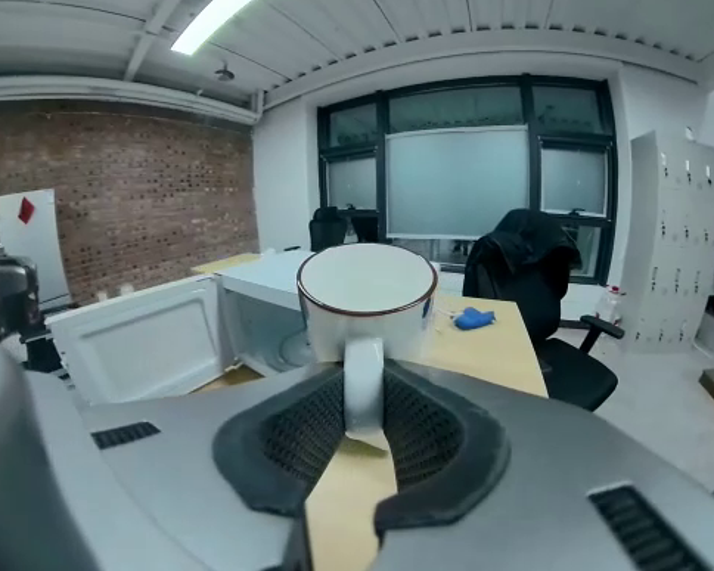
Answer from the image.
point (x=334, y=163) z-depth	284 centimeters.
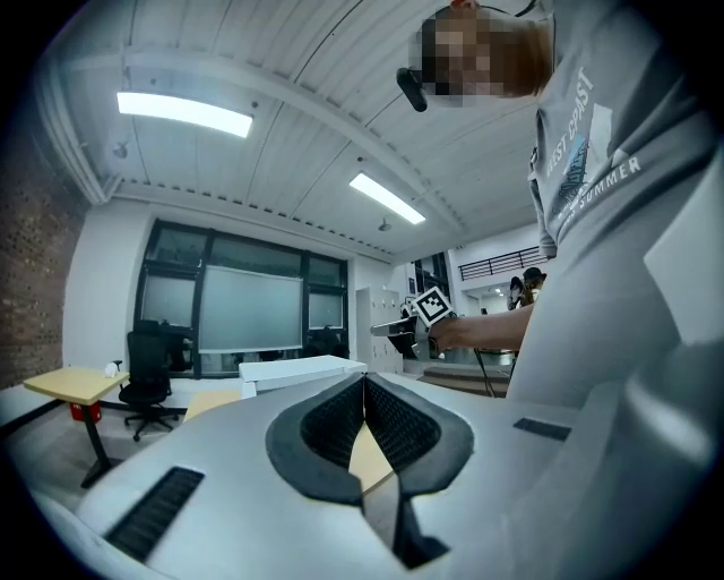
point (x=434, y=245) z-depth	360 centimeters.
